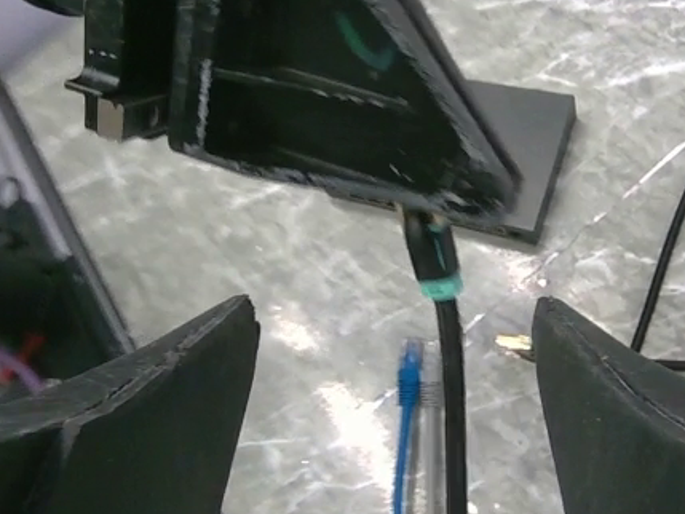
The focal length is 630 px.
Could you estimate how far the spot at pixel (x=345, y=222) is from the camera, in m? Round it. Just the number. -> 0.46
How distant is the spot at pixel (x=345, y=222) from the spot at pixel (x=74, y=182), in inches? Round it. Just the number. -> 10
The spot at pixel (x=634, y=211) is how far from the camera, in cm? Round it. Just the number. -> 38
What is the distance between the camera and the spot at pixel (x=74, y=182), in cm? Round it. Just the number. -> 57
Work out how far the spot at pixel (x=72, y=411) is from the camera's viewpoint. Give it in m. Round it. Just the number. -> 0.09
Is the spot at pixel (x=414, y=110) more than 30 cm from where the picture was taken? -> No
